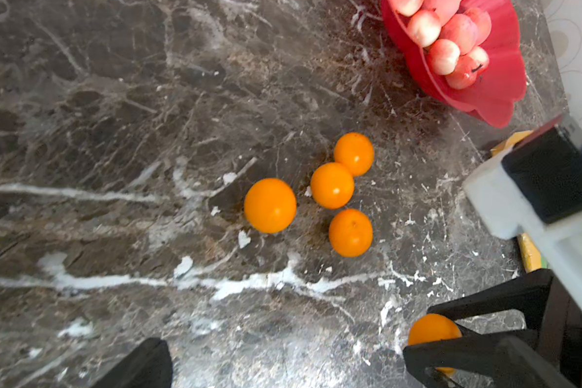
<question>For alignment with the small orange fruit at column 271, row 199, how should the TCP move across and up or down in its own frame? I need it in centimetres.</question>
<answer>Left 3.7 cm, down 2.1 cm.</answer>
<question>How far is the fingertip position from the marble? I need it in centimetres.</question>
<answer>About 20.4 cm.</answer>
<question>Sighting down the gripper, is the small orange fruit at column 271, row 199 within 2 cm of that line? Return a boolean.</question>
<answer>False</answer>
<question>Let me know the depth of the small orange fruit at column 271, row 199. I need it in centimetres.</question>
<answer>About 20.6 cm.</answer>
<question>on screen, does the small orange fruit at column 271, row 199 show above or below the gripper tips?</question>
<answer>Above.</answer>
